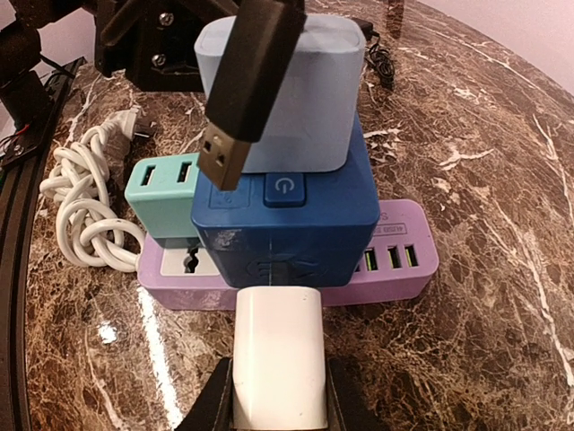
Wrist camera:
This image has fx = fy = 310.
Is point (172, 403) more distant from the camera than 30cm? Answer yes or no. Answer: no
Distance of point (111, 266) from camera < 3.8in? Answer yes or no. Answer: no
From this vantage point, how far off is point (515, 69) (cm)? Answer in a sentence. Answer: Seen from the camera, point (515, 69) lies at a depth of 32.6cm.
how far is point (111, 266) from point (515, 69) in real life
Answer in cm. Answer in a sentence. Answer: distance from point (515, 69) to point (111, 266) is roughly 54.4cm
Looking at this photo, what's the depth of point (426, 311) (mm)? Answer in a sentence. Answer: Point (426, 311) appears at a camera distance of 156mm.
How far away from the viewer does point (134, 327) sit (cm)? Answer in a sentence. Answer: Point (134, 327) is at a depth of 16.3cm.
